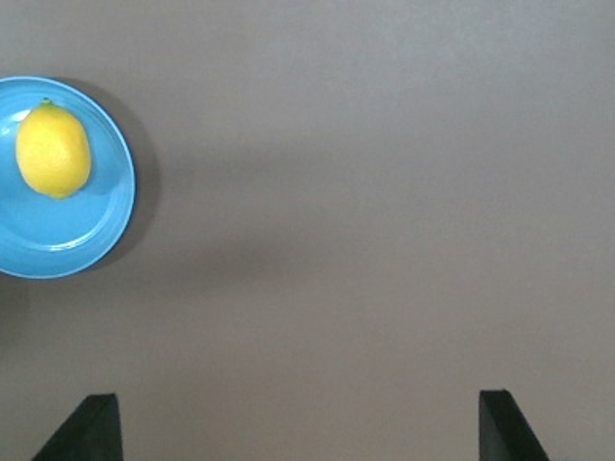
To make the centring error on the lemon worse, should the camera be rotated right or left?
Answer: Right.
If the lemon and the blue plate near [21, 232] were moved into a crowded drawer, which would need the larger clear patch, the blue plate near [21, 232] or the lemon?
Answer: The blue plate.
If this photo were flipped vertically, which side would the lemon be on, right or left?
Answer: Left.
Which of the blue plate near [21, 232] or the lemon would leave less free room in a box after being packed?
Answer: The blue plate.
